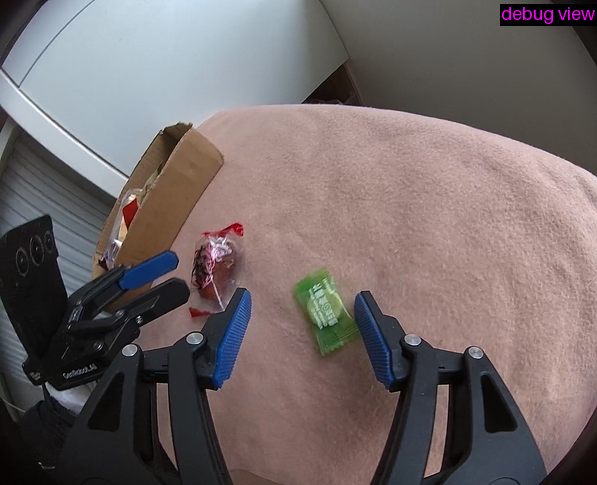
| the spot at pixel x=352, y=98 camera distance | 0.629 m |
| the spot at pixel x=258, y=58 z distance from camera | 0.357 m |
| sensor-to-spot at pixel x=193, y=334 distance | 0.076 m |
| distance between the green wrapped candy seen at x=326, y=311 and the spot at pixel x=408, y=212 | 0.075 m |
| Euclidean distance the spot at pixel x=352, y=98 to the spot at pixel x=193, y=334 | 0.761 m |
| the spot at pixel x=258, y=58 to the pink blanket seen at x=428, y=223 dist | 0.454 m |
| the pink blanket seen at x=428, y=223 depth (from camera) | 0.116 m |
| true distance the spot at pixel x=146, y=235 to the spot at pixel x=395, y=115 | 0.270 m |
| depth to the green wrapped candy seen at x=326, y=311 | 0.122 m |
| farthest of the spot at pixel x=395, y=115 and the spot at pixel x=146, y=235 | The spot at pixel x=146, y=235 |
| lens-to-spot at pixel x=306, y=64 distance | 0.432 m |
